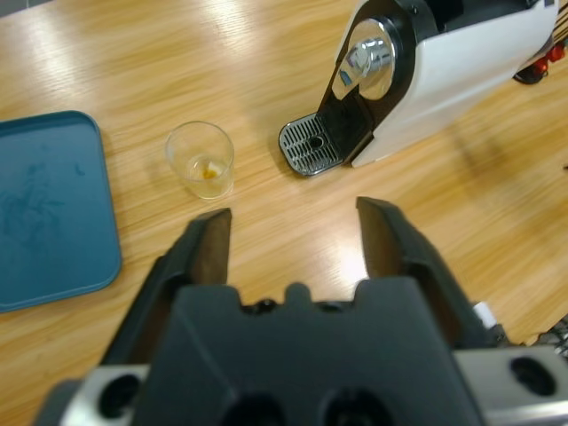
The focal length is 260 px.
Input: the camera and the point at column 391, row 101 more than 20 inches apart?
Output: No.
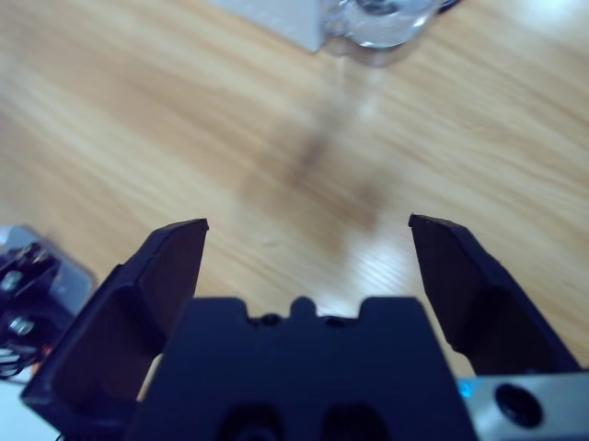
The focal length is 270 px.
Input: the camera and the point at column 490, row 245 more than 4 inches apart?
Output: Yes.
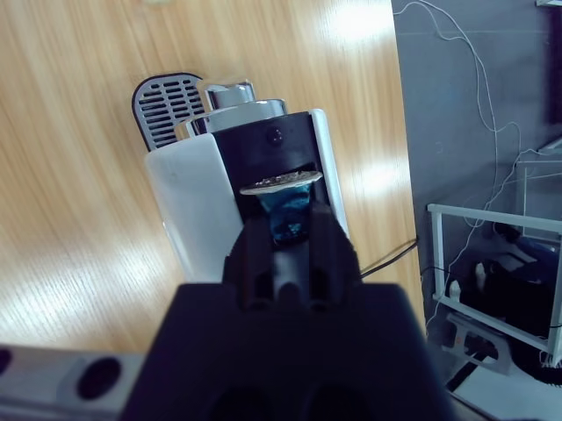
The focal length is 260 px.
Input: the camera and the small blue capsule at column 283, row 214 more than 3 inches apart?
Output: Yes.
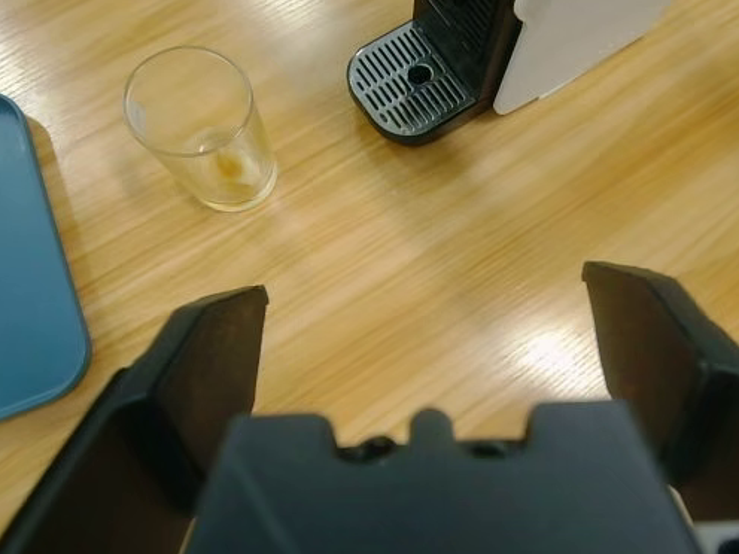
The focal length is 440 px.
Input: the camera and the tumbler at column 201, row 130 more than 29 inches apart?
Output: No.
